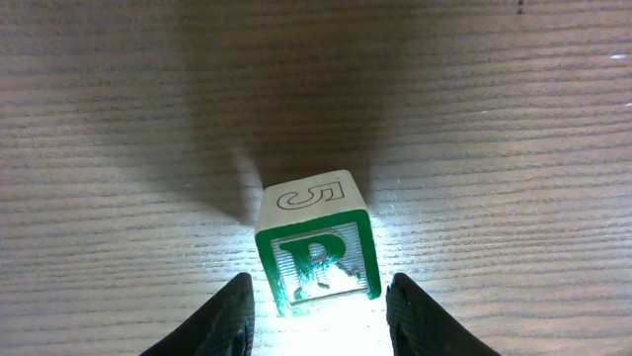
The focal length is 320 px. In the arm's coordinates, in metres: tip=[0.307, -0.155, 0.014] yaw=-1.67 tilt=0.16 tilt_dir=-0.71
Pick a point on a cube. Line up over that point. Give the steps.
Cube: pixel (312, 233)
Where the gripper would land: (315, 291)
Gap right in the picture ~ -0.001 m
Gap up in the picture ~ 0.023 m
Picture right, in the arm's axes = (cos(yaw), sin(yaw)) = (cos(-1.67), sin(-1.67)) = (-0.099, -0.995)
Picture up, in the arm's axes = (-sin(yaw), cos(yaw)) = (0.995, -0.099)
Move = gap right * picture right + gap up * picture up = -0.001 * (-0.099, -0.995) + 0.023 * (0.995, -0.099) = (0.023, -0.001) m
Target = tip + move = (0.307, -0.155) + (0.023, -0.001) = (0.330, -0.156) m
Distance to move = sqrt(0.023**2 + (-0.001)**2) = 0.023 m
Already lined up (within 0.02 m)? 0.023 >= 0.02, so no
